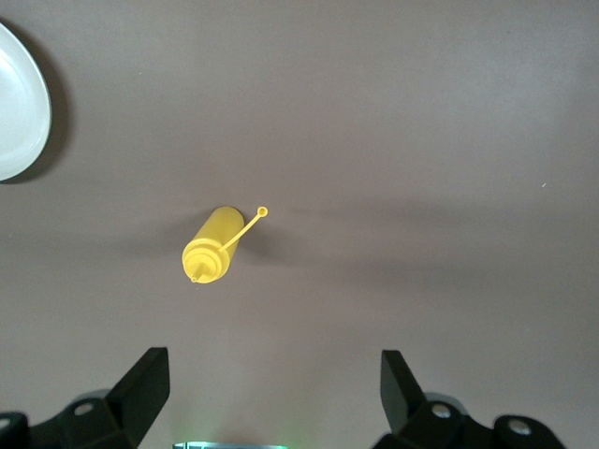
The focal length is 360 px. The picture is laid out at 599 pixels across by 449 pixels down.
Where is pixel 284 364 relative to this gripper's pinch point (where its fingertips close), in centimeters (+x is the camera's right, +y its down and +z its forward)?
(-1.6, 15.9, 40.9)

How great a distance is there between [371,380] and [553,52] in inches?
20.93

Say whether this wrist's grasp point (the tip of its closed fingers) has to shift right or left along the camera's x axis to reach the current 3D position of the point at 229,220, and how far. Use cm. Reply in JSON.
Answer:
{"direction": "left", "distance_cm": 7.7}

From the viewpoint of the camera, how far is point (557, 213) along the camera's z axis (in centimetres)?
51.8

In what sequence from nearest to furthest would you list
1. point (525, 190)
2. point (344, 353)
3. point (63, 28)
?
point (63, 28), point (525, 190), point (344, 353)

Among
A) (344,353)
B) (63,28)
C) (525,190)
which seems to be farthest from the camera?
(344,353)

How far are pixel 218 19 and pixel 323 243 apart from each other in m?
0.311

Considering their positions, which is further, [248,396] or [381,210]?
[248,396]

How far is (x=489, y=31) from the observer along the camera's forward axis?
44.1 centimetres

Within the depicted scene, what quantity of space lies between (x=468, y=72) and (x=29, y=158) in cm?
55.5

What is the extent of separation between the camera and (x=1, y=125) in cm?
44.0

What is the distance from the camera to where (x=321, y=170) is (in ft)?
1.578

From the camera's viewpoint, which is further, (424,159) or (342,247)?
(342,247)

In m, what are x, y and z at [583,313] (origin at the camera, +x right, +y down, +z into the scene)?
(0.449, 0.140, 0.572)

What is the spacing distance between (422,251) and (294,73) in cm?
30.1

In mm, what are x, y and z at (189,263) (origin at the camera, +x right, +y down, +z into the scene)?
(-110, 36, 353)

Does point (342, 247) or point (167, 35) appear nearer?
point (167, 35)

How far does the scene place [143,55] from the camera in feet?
1.411

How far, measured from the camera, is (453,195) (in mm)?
501

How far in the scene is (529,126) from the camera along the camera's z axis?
0.479 m

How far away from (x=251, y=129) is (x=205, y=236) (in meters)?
0.165

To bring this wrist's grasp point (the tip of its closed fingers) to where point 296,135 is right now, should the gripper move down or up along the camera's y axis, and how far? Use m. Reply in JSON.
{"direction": "up", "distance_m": 0.177}

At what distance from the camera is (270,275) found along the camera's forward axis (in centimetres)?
52.5

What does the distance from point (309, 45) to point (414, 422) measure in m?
0.433

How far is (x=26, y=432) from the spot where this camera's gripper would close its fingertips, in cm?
9.1

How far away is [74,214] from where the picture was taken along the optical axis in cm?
48.4

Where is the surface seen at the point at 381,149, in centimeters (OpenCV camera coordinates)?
(10.4, -10.2, 47.7)
